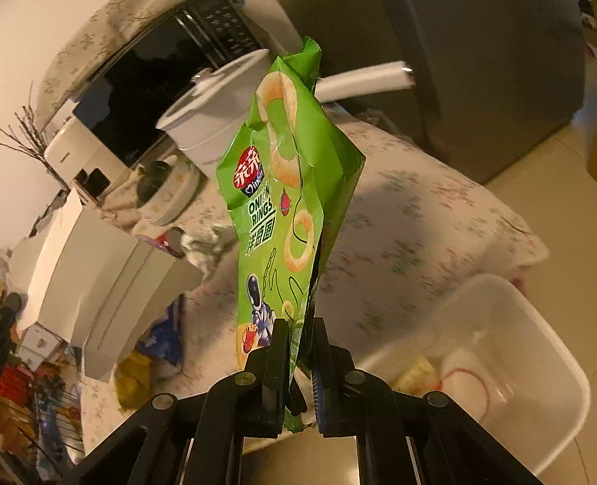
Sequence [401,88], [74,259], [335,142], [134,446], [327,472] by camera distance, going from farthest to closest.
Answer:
[327,472] → [401,88] → [74,259] → [335,142] → [134,446]

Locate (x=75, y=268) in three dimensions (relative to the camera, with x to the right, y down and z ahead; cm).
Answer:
(-17.6, 1.7, 15.7)

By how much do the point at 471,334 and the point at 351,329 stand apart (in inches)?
7.87

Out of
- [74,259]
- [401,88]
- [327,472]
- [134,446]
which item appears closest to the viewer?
[134,446]

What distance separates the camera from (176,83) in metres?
0.486

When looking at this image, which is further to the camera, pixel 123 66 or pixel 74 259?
pixel 123 66

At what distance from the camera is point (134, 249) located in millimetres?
187

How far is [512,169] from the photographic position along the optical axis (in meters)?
0.545

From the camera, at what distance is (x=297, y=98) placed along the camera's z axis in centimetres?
9.3

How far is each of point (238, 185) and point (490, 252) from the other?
0.237 meters

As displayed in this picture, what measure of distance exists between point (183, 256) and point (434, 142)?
0.527 m

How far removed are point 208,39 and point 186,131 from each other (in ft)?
0.928

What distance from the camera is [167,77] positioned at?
46.8 centimetres

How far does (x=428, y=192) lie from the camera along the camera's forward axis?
0.273 m

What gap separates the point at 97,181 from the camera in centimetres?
62.0

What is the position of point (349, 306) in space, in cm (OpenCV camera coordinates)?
(4.8, 6.0, 24.3)

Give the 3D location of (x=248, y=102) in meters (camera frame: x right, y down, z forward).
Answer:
(-0.074, -0.209, 0.354)

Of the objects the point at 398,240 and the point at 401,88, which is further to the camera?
the point at 401,88

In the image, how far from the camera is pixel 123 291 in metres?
0.188

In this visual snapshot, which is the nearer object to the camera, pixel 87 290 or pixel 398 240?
pixel 87 290

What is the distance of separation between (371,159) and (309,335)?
1.014 ft

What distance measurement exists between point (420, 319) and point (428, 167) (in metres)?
0.184

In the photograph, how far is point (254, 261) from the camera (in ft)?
0.501
